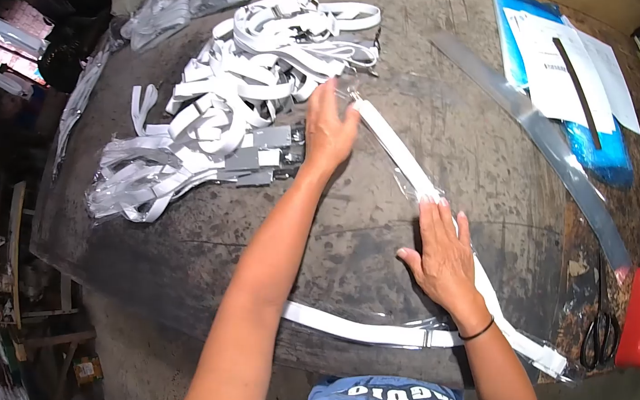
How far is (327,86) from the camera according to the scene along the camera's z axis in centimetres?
43.0

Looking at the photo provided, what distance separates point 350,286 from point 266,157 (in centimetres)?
26.9

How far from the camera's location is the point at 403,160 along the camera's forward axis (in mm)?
448

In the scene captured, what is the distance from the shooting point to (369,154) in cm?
47.3

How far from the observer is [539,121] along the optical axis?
1.267ft

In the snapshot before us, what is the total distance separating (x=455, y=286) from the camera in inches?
13.26

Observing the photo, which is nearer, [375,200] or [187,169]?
[375,200]

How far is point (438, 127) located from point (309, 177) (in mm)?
251

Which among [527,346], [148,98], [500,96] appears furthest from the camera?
[148,98]

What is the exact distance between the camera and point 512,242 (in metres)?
0.374

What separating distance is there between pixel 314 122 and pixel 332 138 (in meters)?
0.039

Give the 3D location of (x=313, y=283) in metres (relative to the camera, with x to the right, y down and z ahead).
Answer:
(-0.012, 0.137, 0.444)

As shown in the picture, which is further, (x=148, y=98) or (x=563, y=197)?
(x=148, y=98)

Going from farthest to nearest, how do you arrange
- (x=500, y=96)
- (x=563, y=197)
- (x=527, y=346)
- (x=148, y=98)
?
(x=148, y=98) → (x=500, y=96) → (x=563, y=197) → (x=527, y=346)

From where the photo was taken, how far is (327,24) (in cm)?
49.6

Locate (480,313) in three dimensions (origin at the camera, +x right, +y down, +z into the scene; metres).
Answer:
(0.217, 0.150, 0.310)

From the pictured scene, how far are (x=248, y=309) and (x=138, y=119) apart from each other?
2.087 feet

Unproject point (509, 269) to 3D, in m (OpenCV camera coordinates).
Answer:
(0.307, 0.107, 0.365)

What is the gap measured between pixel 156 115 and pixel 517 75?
87.5 cm

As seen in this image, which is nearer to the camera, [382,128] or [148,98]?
[382,128]

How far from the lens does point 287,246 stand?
1.173ft

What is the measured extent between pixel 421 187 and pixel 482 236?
13.0 cm

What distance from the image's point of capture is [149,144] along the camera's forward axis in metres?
0.531
